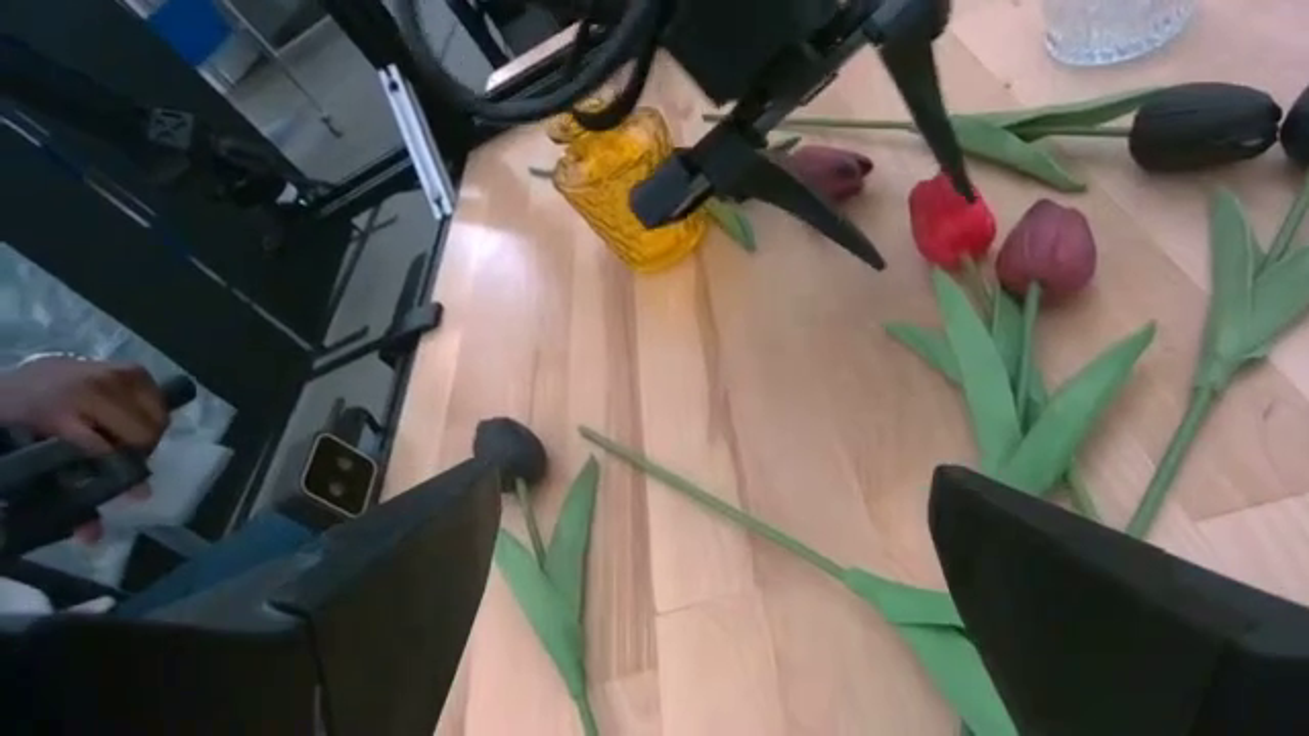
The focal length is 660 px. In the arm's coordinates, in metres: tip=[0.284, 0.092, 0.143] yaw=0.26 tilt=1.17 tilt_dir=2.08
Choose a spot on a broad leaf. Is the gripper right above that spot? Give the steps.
Broad leaf: pixel (569, 540)
Going straight down, the gripper lands at: (938, 709)
Error right in the picture: about -0.140 m
Error up in the picture: about 0.089 m
Picture right, in the arm's axes = (cos(yaw), sin(yaw)) = (cos(0.26), sin(0.26)) = (0.966, 0.257)
Picture up, in the arm's axes = (-sin(yaw), cos(yaw)) = (-0.257, 0.966)
Move = error right * picture right + error up * picture up = -0.140 * (0.966, 0.257) + 0.089 * (-0.257, 0.966) = (-0.158, 0.050) m
New position = tip + move = (0.284, 0.092) + (-0.158, 0.050) = (0.126, 0.142) m
Distance to move = sqrt((-0.158)^2 + 0.050^2) = 0.166 m
Lined up (within 0.02 m)? 0.166 >= 0.02, so no
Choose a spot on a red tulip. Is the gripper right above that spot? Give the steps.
Red tulip: pixel (952, 221)
Going straight down, the gripper lands at: (938, 709)
Error right in the picture: about 0.063 m
Error up in the picture: about 0.178 m
Picture right, in the arm's axes = (cos(yaw), sin(yaw)) = (cos(0.26), sin(0.26)) = (0.966, 0.257)
Picture up, in the arm's axes = (-sin(yaw), cos(yaw)) = (-0.257, 0.966)
Move = error right * picture right + error up * picture up = 0.063 * (0.966, 0.257) + 0.178 * (-0.257, 0.966) = (0.015, 0.188) m
New position = tip + move = (0.284, 0.092) + (0.015, 0.188) = (0.299, 0.280) m
Distance to move = sqrt(0.015^2 + 0.188^2) = 0.189 m
Lined up (within 0.02 m)? 0.189 >= 0.02, so no
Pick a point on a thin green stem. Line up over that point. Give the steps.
Thin green stem: pixel (635, 458)
Going straight down, the gripper lands at: (938, 709)
Error right in the picture: about -0.106 m
Error up in the picture: about 0.126 m
Picture right, in the arm's axes = (cos(yaw), sin(yaw)) = (cos(0.26), sin(0.26)) = (0.966, 0.257)
Picture up, in the arm's axes = (-sin(yaw), cos(yaw)) = (-0.257, 0.966)
Move = error right * picture right + error up * picture up = -0.106 * (0.966, 0.257) + 0.126 * (-0.257, 0.966) = (-0.135, 0.094) m
New position = tip + move = (0.284, 0.092) + (-0.135, 0.094) = (0.149, 0.186) m
Distance to move = sqrt((-0.135)^2 + 0.094^2) = 0.165 m
Lined up before the move (within 0.02 m)? 0.165 >= 0.02, so no
